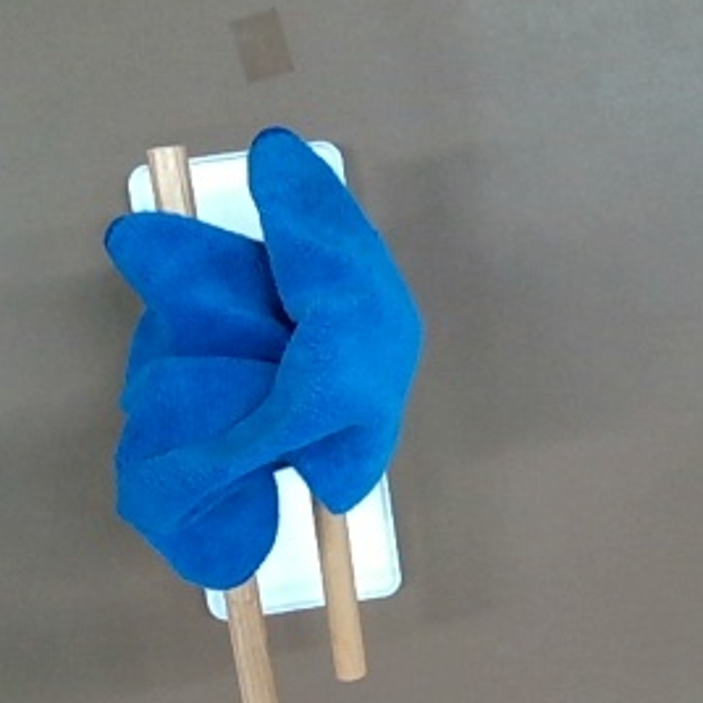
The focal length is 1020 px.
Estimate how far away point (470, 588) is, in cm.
57.0
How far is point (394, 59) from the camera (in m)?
0.495
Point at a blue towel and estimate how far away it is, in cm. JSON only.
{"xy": [261, 360], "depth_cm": 38.7}
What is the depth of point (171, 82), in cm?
49.0
